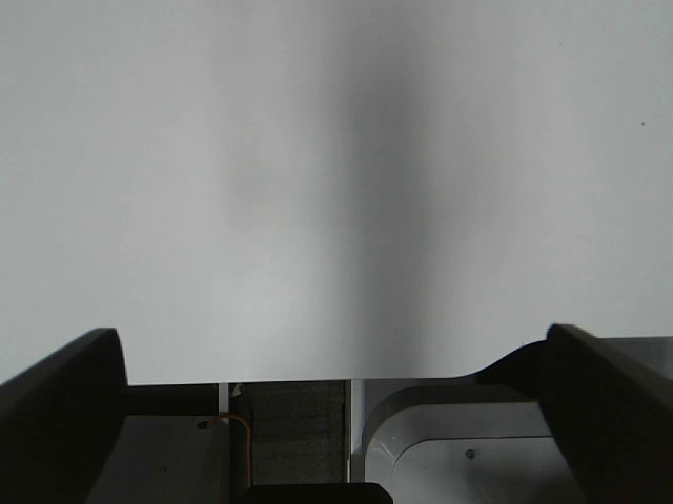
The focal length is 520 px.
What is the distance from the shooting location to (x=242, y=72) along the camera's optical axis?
0.291 metres

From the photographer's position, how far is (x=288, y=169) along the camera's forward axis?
0.300 m

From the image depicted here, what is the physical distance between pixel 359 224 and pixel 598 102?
155 millimetres

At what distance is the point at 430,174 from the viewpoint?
304 mm

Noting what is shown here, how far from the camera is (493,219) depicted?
310 mm

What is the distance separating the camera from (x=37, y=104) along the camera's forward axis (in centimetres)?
28.9

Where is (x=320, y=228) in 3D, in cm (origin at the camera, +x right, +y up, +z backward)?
(-0.8, 0.0, -30.6)

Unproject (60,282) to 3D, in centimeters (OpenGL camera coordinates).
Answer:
(-16.0, -3.2, -30.6)

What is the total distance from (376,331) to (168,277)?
0.422 ft

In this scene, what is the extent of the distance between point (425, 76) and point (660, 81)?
13.6cm

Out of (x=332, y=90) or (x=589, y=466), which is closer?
(x=589, y=466)

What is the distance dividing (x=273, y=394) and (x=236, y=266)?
91.8 cm

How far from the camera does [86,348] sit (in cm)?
10.4

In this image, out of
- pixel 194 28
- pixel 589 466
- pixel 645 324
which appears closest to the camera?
pixel 589 466

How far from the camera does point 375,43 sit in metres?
0.291

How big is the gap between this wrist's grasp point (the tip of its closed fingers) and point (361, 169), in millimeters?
194

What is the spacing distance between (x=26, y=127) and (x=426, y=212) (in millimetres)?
231

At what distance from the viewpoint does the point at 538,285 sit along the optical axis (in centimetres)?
31.7

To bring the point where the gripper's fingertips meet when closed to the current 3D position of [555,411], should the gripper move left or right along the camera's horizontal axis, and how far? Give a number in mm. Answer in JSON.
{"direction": "right", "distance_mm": 49}

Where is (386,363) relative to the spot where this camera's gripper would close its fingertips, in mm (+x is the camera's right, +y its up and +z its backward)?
(32, -51, -199)

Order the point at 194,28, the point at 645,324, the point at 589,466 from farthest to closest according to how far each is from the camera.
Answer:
the point at 645,324, the point at 194,28, the point at 589,466

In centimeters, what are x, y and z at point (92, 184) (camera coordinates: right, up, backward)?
(-13.8, 2.6, -29.7)

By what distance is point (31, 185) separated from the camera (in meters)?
0.296

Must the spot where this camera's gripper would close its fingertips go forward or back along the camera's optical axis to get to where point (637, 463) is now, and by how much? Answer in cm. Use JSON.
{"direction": "back", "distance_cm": 3.2}

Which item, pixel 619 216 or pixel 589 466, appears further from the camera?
pixel 619 216

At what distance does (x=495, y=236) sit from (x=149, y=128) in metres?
0.211
